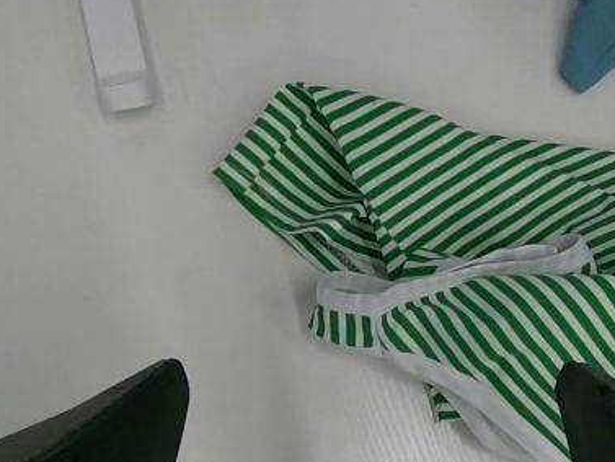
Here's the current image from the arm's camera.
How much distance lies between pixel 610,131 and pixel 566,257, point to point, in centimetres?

approx 13.8 centimetres

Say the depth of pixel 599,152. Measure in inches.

Depth: 16.3 inches.

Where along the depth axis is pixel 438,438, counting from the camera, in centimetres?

Approximately 35.8 centimetres.

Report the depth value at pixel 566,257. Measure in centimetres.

It's 34.0 centimetres away.

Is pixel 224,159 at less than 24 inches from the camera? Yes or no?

Yes.

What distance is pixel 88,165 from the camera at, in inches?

Somewhere near 15.8 inches.

